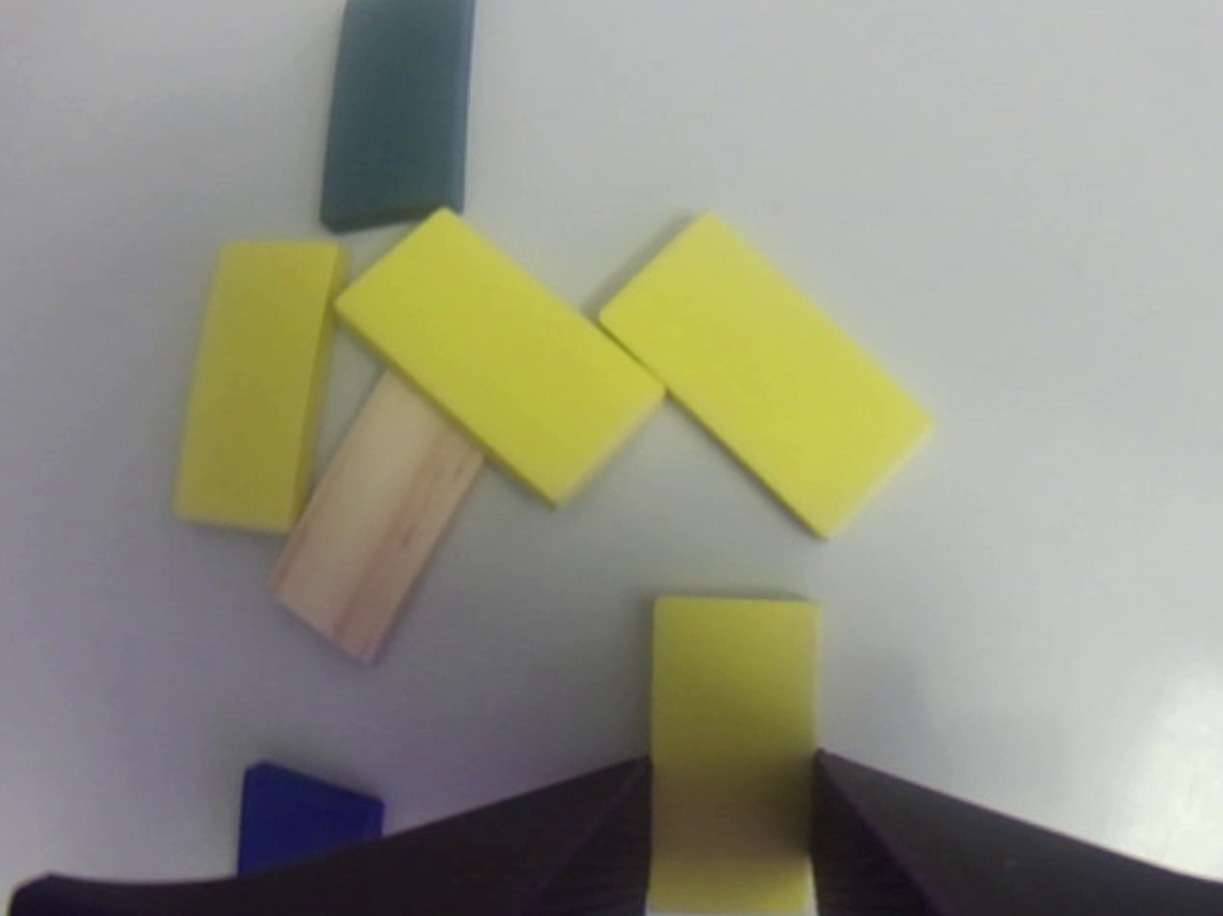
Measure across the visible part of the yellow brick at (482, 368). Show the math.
True span ≈ 2.0 cm
Opposite edges: (445, 410), (549, 294)
Span in pixels = sqrt((549 - 445)^2 + (410 - 294)^2) = 156 px
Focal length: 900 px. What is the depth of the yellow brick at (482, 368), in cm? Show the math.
Depth = focal length * true span / span in pixels = 900 * 2.0 / 156 = 11.5 cm
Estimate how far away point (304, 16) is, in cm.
11.8
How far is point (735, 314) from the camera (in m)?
0.112
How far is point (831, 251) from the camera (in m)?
0.118
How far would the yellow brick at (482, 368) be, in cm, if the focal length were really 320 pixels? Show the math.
Depth = focal length * true span / span in pixels = 320 * 2.0 / 156 = 4.1 cm
